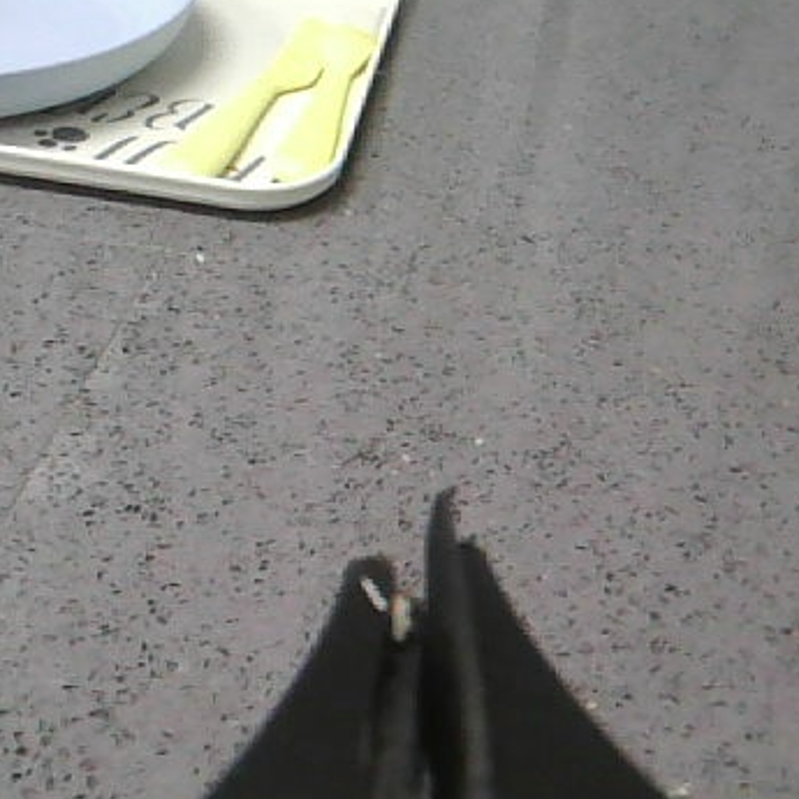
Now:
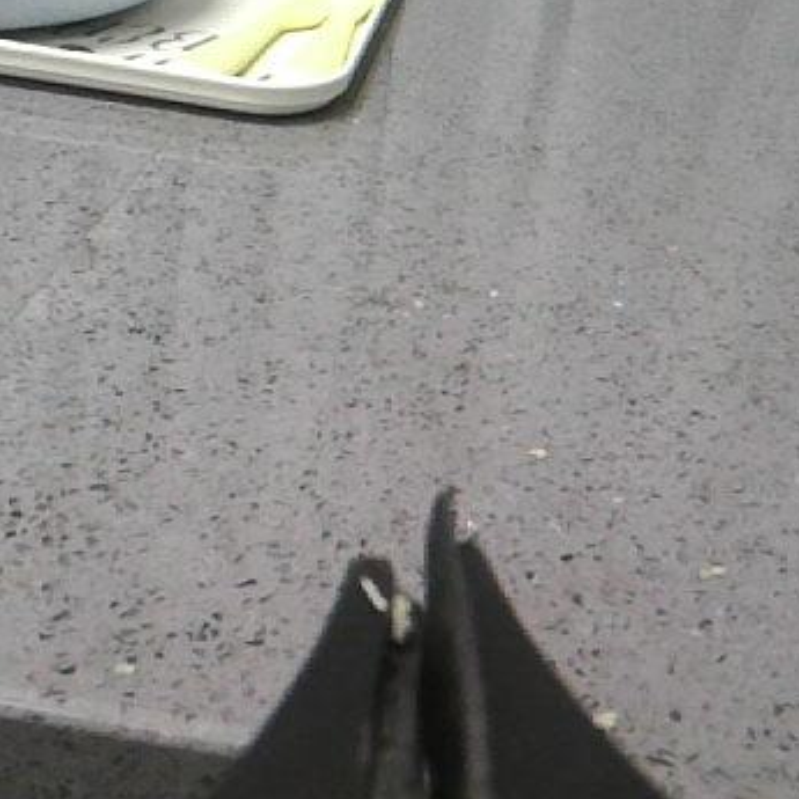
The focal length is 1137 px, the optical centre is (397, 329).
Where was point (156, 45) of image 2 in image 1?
[150, 122]
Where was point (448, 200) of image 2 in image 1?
[437, 313]
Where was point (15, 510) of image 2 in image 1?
[20, 745]
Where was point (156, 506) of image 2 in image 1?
[153, 732]
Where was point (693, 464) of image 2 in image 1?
[664, 651]
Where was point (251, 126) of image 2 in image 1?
[244, 224]
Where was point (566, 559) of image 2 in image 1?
hidden
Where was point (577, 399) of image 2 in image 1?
[556, 573]
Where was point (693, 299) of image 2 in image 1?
[674, 435]
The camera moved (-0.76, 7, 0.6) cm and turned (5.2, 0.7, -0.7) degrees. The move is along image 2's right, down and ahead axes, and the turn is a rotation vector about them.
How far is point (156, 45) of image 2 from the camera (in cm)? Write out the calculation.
In image 1: (150, 122)
Lens distortion: small
Corrected for the turn = (150, 122) rotated by (-5.2, -0.7, 0.7) degrees = (140, 224)
Parallax in y = 224 − 45 = 179 px
Pixels from centre = 224 − 329 = -105 px
Depth = (focal length × move down − pixels from centre × move ahead) ÷ parallax = (1137 × 7 − (-105) × 0.6) ÷ 179 = (7959 − (-63)) ÷ 179 = 8022 ÷ 179 = 44.8 cm
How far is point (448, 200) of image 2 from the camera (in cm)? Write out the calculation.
In image 1: (437, 313)
Lens distortion: small
Corrected for the turn = (437, 313) rotated by (-5.2, -0.7, 0.7) degrees = (423, 417)
Parallax in y = 417 − 200 = 217 px
Pixels from centre = 417 − 329 = 88 px
Depth = (focal length × move down − pixels from centre × move ahead) ÷ parallax = (1137 × 7 − 88 × 0.6) ÷ 217 = (7959 − 52.8) ÷ 217 = 7906.2 ÷ 217 = 36.4 cm
